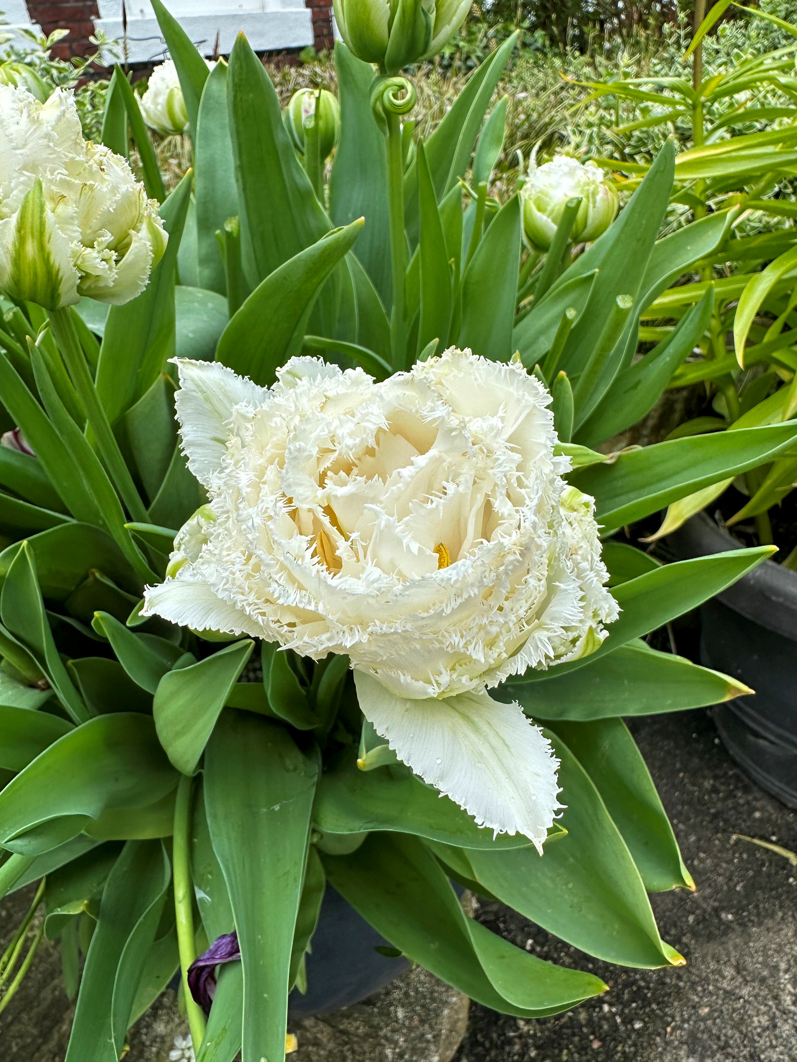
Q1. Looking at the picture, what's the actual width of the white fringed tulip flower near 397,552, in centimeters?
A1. 9.1

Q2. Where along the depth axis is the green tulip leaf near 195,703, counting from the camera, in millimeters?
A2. 360

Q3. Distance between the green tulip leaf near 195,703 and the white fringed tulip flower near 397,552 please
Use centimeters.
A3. 10.8

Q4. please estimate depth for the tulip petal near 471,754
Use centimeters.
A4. 29.2

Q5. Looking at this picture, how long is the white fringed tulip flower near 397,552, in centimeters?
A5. 15.1

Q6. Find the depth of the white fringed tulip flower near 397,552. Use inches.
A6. 11.4

